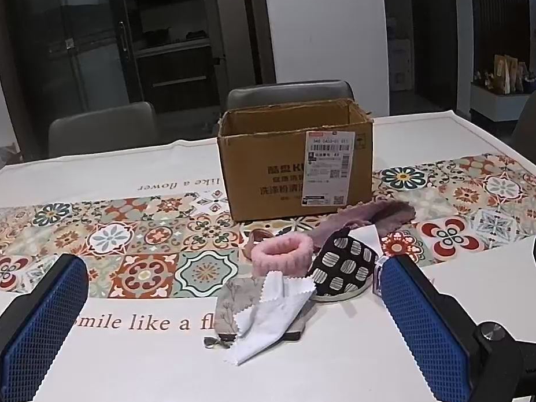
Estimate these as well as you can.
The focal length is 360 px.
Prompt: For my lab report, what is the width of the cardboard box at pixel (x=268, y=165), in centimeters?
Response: Just about 22.9 cm.

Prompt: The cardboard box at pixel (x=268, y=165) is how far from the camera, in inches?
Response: Its depth is about 20.7 in.

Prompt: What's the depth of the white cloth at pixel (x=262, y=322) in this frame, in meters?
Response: It's 0.356 m away.

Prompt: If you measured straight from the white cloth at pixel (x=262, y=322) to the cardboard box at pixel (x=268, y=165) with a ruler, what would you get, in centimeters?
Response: Straight line: 23.9 cm.

